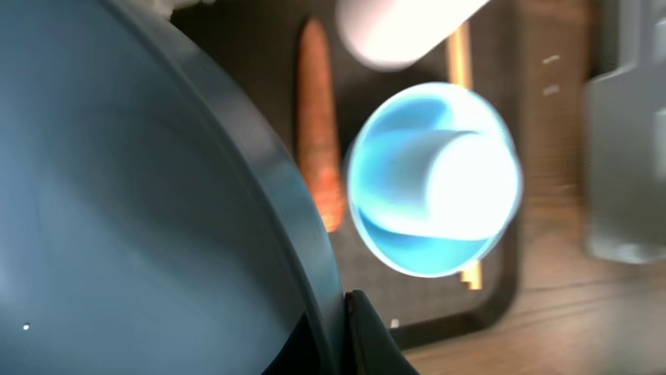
- Give me the depth of the spot at (361, 316). Roughly is fine. Answer in a sentence.
- The camera is 7 centimeters from the spot at (361, 316).
- Is the spot at (184, 264) nearer the camera than the spot at (276, 68), or is it the reverse? Tell me briefly.
- Looks like the spot at (184, 264).
- From the camera's point of view, is the spot at (106, 82) more than 4 centimeters away?
- Yes.
- Give me the direct distance from the spot at (276, 68) to the spot at (184, 264). Roughly is fine. Answer in a sentence.
- I'd say 15 centimeters.
- what depth is the spot at (259, 24) at
Roughly is fine. Answer in a sentence.
- The camera is 21 centimeters from the spot at (259, 24).
- Next, the distance between the spot at (259, 24) and the spot at (380, 76). Roughly is fine. Tell me briefly.
- Somewhere around 9 centimeters.
